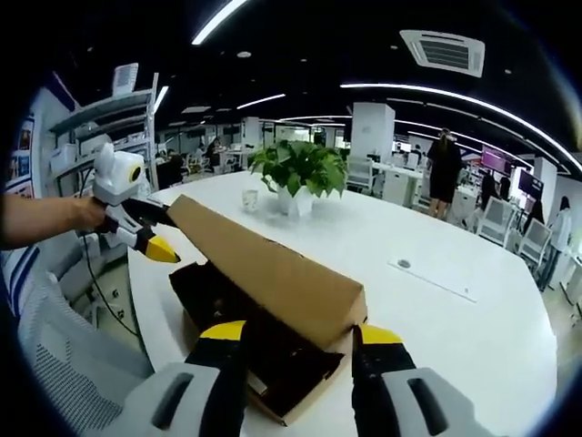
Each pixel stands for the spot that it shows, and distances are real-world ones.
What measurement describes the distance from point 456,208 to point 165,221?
10.618 feet

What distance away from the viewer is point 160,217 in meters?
0.262

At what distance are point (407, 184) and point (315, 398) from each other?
10.363ft

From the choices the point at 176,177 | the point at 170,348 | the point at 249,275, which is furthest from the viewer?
the point at 176,177

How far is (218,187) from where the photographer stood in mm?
1207

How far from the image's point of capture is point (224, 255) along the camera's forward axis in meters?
0.146

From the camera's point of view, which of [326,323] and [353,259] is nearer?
[326,323]

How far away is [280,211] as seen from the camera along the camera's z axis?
0.800m

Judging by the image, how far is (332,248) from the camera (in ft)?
1.820

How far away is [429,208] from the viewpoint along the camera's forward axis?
89.48 inches

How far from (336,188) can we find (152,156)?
6.146 feet

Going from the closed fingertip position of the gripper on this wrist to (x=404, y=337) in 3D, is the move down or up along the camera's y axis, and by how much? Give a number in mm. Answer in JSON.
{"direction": "down", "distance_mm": 133}

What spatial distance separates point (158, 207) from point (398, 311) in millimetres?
491

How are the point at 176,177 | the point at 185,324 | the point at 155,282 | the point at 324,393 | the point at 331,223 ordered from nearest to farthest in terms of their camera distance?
the point at 324,393, the point at 185,324, the point at 155,282, the point at 331,223, the point at 176,177

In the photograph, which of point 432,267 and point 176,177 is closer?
point 432,267

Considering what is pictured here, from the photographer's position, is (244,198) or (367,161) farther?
(367,161)

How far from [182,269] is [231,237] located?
0.699ft

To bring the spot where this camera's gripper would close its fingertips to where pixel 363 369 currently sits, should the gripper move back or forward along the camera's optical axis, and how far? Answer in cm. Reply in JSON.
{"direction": "back", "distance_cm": 6.7}

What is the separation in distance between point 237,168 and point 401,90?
475.8 centimetres

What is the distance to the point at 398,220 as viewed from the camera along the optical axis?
78.2 cm

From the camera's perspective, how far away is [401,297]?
0.371 metres

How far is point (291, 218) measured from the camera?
2.437 ft

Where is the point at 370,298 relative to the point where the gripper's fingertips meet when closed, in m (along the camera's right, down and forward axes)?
(0.141, 0.081, 0.247)

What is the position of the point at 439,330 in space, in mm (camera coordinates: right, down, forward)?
(282, 194, 274)

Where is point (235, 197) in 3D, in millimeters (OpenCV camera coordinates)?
(-346, -201, 986)

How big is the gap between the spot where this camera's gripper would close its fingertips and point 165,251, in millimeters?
190

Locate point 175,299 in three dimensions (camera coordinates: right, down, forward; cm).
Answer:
(-26.7, 14.1, 33.4)
